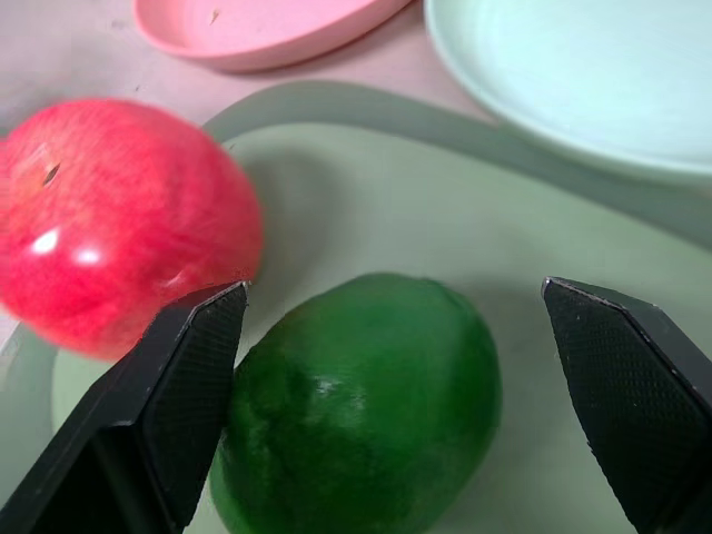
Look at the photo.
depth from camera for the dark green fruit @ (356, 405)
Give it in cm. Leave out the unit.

7.9

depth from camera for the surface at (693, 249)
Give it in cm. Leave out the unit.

12.1

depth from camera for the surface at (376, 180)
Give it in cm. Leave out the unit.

16.3

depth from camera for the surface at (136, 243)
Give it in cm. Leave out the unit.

10.9

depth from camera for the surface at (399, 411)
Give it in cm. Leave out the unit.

8.2

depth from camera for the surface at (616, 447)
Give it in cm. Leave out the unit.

7.4

